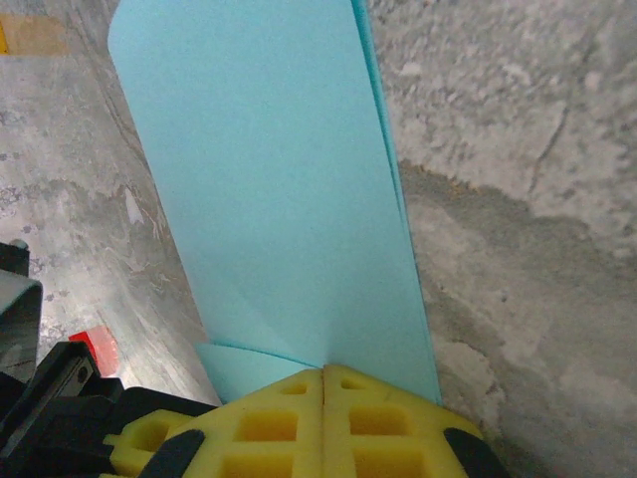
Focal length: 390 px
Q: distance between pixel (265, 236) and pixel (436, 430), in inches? 2.3
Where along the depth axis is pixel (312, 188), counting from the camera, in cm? 7.9
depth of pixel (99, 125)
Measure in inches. 7.4
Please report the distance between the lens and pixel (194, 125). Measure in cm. 11.0
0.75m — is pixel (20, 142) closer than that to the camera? yes
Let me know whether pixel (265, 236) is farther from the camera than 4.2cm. yes
